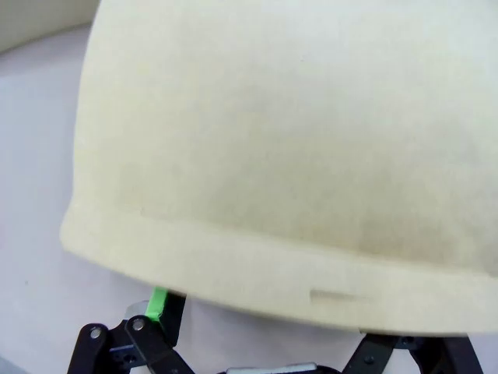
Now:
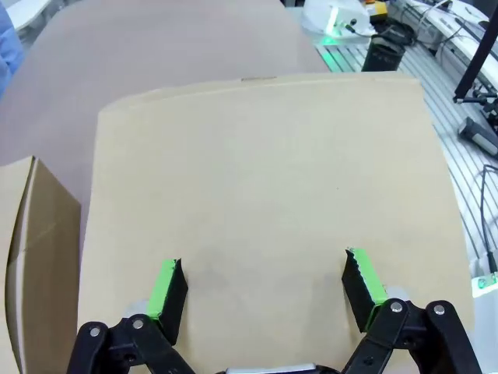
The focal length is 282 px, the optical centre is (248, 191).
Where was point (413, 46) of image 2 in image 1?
out of view
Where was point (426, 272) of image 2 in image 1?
out of view
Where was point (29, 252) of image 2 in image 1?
out of view
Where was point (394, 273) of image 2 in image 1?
out of view
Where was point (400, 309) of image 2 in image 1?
on the gripper
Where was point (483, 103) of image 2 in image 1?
out of view
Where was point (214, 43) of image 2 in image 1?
out of view
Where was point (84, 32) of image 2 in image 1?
out of view
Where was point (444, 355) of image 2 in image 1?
on the gripper
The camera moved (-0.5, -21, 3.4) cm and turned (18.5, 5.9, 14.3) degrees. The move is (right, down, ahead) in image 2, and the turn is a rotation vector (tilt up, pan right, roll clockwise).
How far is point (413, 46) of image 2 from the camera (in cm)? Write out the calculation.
In image 1: out of view, so can't triangulate
Estimated depth ≈ 67.8 cm
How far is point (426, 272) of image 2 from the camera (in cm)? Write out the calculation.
In image 1: out of view, so can't triangulate
Estimated depth ≈ 12.8 cm
